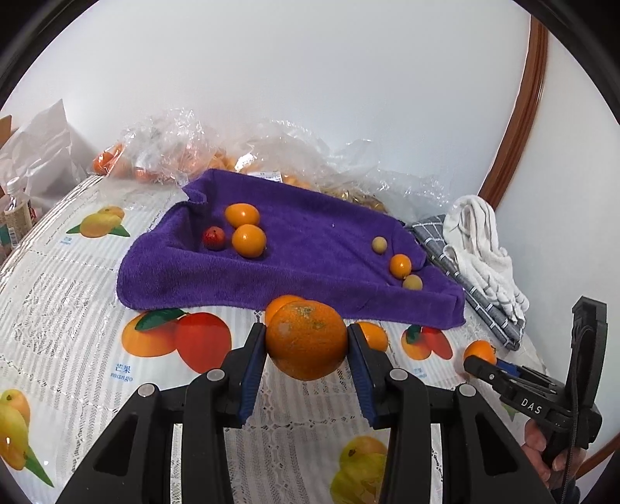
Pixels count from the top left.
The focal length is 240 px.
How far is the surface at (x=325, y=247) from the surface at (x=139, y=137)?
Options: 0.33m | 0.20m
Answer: 0.33m
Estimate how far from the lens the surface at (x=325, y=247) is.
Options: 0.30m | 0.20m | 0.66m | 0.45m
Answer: 0.30m
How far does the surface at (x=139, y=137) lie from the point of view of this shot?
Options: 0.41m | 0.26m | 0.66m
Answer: 0.26m
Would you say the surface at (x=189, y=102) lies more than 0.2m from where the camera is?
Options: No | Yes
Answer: Yes
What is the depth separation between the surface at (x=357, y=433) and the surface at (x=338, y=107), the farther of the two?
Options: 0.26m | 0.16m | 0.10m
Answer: 0.26m
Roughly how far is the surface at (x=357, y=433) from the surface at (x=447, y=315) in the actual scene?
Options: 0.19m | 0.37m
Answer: 0.19m
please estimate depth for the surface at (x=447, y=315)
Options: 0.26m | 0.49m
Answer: 0.26m
